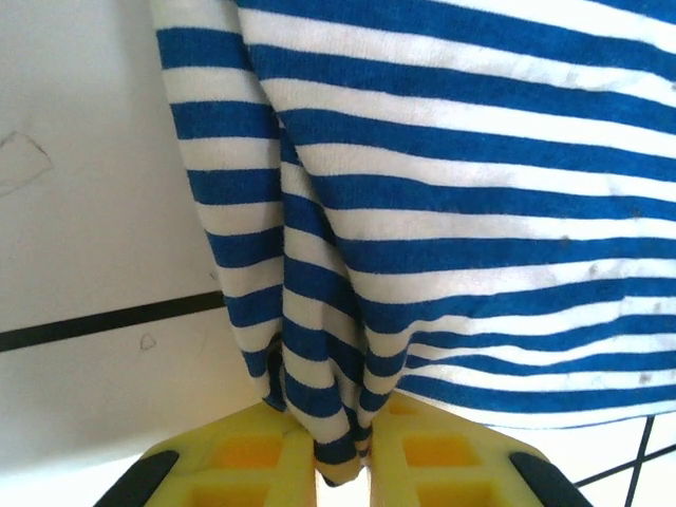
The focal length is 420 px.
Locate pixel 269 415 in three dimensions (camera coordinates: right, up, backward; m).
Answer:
(-0.012, -0.029, -0.076)

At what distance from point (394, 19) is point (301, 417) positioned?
68 mm

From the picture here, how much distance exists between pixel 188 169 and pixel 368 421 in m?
0.06

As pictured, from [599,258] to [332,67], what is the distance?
7.7cm

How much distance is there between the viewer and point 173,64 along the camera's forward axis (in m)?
0.06

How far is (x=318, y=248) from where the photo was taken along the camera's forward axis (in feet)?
0.23

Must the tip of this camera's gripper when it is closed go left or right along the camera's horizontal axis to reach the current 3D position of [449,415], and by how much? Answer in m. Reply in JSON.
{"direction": "right", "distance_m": 0.019}

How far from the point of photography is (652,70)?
89 millimetres

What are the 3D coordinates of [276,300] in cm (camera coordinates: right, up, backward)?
(-1.1, -0.8, -7.6)

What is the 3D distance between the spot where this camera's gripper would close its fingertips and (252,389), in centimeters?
2.1

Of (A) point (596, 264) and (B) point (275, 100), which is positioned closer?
(B) point (275, 100)

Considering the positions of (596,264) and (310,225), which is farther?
(596,264)

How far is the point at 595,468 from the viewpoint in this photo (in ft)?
0.48

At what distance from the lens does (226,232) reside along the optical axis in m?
0.07

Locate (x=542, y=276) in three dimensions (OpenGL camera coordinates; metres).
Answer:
(0.045, -0.004, -0.090)

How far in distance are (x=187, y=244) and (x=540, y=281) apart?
0.241 feet

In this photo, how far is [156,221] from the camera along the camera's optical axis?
0.07 metres

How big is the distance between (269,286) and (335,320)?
0.043 feet

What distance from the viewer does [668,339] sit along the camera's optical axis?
112 millimetres

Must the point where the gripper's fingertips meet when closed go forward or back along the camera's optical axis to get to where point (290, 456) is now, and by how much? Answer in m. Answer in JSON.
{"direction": "back", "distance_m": 0.030}

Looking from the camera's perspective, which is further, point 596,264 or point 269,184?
point 596,264

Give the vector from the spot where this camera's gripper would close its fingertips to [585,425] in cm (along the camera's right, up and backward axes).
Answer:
(6.6, -1.1, -1.8)

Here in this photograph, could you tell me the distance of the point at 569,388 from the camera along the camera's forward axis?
0.11m

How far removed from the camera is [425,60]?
0.07 metres
